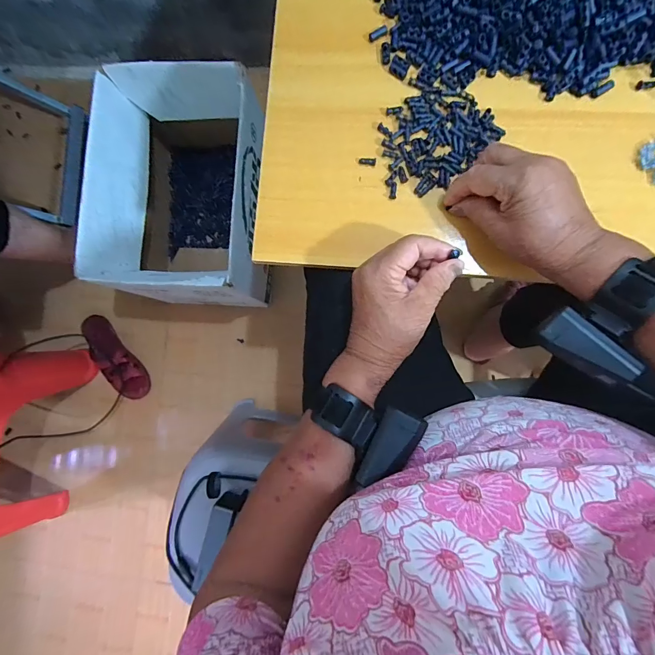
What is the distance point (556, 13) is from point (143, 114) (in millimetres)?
739

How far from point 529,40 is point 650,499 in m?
0.385

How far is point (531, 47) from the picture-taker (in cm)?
34.2

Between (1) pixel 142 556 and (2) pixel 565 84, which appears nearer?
(2) pixel 565 84

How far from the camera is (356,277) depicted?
1.069 ft

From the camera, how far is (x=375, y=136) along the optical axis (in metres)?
0.371

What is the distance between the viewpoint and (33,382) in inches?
29.96

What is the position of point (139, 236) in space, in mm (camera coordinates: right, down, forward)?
(-392, -190, 771)

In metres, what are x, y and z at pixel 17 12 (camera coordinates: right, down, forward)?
(-0.696, -0.709, 0.832)

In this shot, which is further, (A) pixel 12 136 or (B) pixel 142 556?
(A) pixel 12 136

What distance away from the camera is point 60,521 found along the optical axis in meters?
0.941

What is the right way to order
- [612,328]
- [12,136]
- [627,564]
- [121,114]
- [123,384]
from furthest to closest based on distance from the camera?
[12,136], [123,384], [121,114], [612,328], [627,564]

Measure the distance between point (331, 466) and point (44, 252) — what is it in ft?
2.614

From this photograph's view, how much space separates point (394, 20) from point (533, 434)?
0.407 meters

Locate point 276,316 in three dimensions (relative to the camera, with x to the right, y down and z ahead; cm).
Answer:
(-12.3, -2.6, 89.7)

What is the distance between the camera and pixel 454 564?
0.183 metres

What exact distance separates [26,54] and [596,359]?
4.718ft

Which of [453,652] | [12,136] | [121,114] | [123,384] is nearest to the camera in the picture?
[453,652]

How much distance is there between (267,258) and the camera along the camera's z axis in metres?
0.374

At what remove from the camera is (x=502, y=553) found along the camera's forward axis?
19.3 cm

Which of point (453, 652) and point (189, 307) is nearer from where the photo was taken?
point (453, 652)

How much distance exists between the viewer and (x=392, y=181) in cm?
36.6

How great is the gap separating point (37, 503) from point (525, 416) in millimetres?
1039
